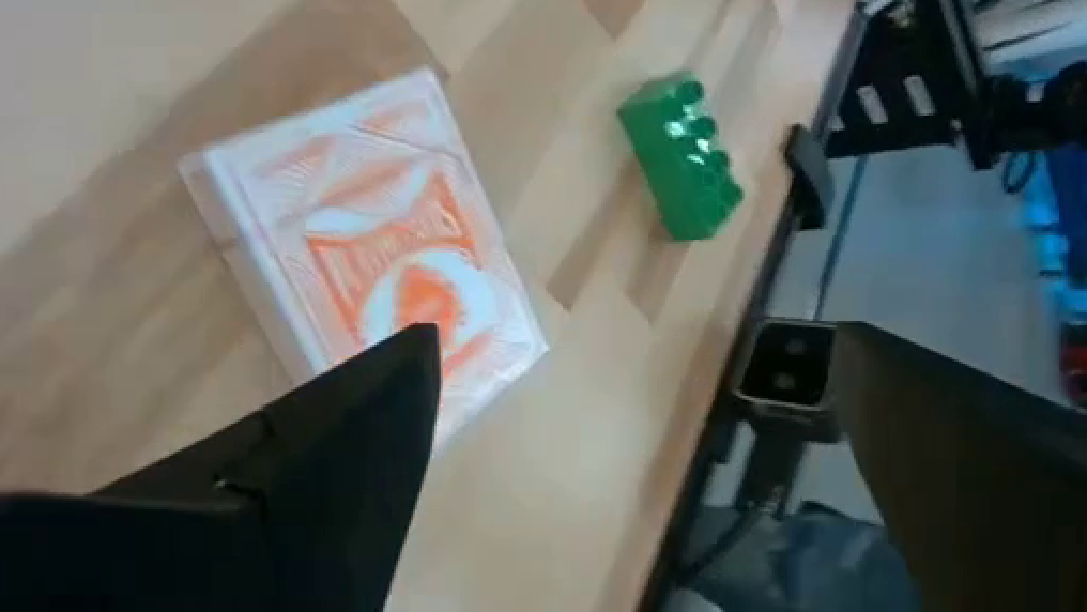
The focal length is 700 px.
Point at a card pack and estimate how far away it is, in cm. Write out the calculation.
Position in the image: (377, 262)
Opposite edges: (261, 324), (497, 223)
Size in pixels = √((497 - 261)² + (324 - 223)²) = 257 px
Physical size ≈ 6.9 cm
Depth = focal length × physical size / size in pixels = 700 × 6.9 / 257 = 18.8 cm
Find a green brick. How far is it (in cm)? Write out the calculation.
Position in the image: (677, 163)
Opposite edges: (643, 174), (720, 142)
Size in pixels = √((720 - 643)² + (174 - 142)²) = 83 px
Physical size ≈ 3.6 cm
Depth = focal length × physical size / size in pixels = 700 × 3.6 / 83 = 30.4 cm
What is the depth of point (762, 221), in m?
0.361
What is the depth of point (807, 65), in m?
0.418
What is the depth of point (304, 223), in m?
0.161
